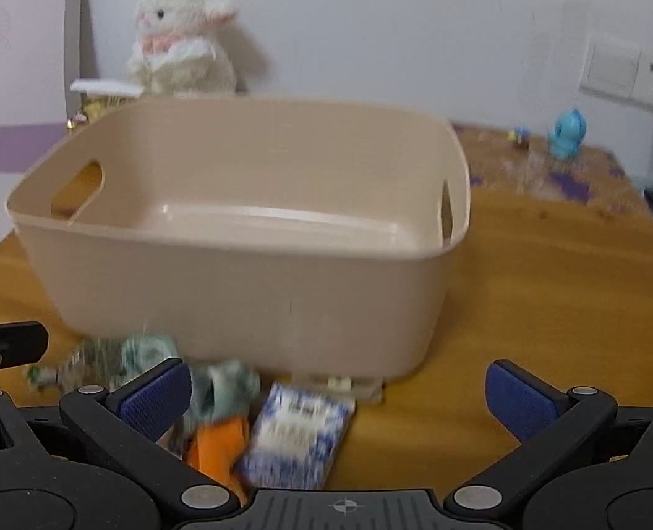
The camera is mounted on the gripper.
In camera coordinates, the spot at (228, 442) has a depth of 229 mm.
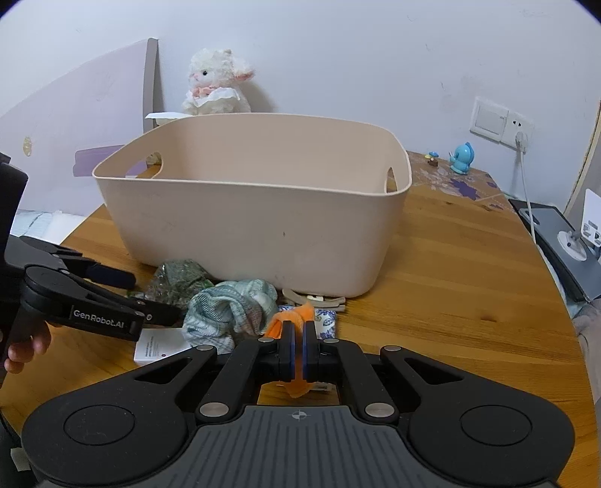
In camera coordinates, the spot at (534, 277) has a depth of 301 mm.
